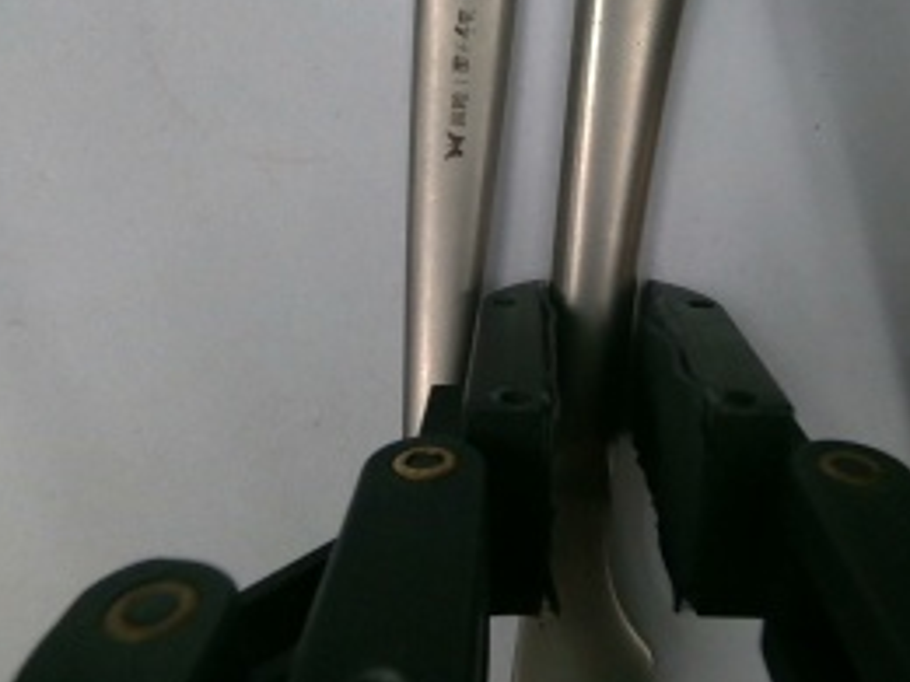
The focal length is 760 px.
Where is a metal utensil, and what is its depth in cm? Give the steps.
Position in the image: (449, 141)
Edges: (412, 148), (496, 154)
Span in pixels = sqrt((496 - 412)**2 + (154 - 148)**2) = 84 px
Physical span ~ 1.1 cm
Depth = focal length * physical span / span in pixels = 760 * 1.1 / 84 = 10.0 cm
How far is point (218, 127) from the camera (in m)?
0.101
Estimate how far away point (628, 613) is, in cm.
9.6
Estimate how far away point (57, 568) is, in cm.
11.2
